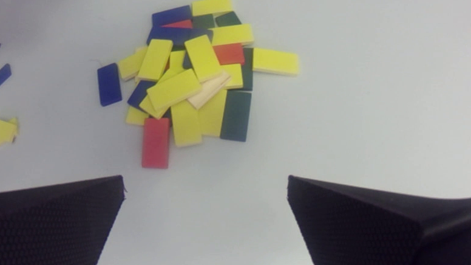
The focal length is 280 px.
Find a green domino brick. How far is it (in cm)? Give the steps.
Position in the image: (240, 98)
Endpoints: (232, 140), (239, 91)
Apparent span = √((239 − 232)² + (140 − 91)²) = 49 px
Physical span ≈ 4.3 cm
Distance from the camera = focal length × physical span ÷ apparent span = 280 × 4.3 ÷ 49 = 24.6 cm
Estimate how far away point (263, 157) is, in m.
0.218
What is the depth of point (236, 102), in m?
0.234
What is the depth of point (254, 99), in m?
0.238
